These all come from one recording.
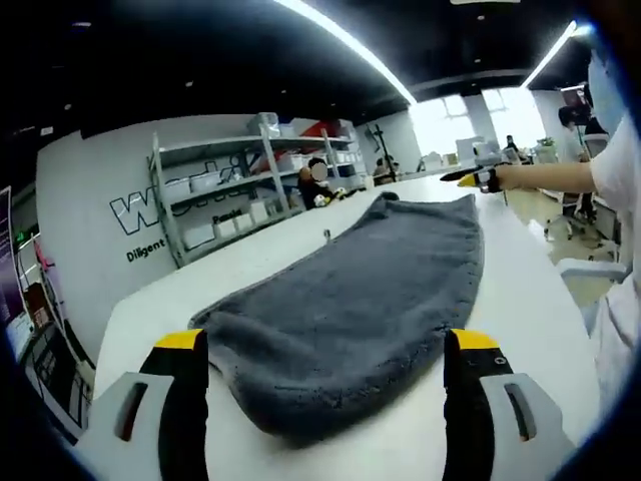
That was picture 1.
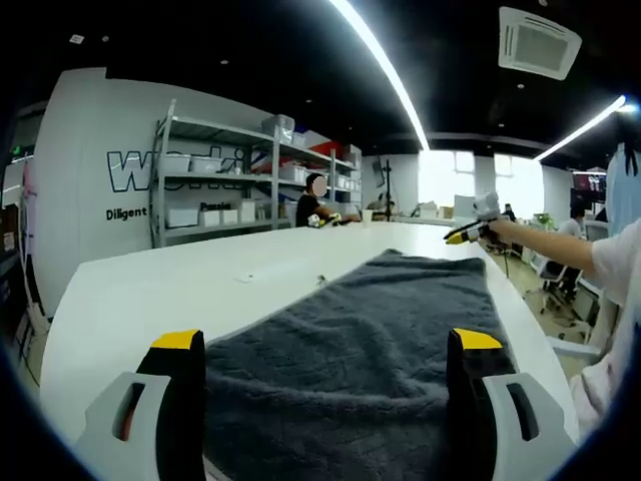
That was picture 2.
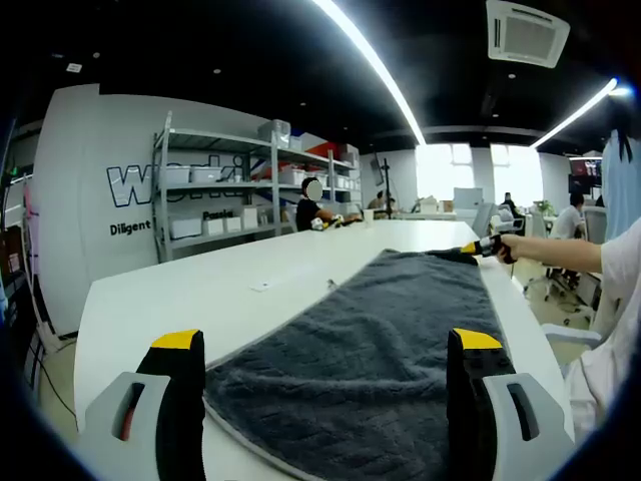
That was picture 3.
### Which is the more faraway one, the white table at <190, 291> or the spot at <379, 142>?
The spot at <379, 142>.

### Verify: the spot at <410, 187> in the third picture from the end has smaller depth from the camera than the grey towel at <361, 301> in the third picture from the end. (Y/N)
N.

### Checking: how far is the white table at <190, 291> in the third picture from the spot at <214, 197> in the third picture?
249.5 centimeters.

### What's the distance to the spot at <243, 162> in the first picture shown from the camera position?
294.8 centimeters.

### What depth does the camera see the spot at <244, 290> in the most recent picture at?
46.7 centimeters.

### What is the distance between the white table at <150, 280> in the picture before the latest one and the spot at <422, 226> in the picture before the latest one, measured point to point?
179.2 centimeters.

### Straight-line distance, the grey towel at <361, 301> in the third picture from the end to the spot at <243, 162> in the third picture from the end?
325.6 centimeters.

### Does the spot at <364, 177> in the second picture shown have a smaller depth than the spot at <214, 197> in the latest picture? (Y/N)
N.

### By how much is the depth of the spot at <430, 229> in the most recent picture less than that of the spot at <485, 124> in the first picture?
248.5 centimeters.

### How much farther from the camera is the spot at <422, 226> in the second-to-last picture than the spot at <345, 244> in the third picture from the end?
120.8 centimeters.

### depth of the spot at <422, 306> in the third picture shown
32.1 centimeters.

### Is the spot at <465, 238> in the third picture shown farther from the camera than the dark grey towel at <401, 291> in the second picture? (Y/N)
Y.

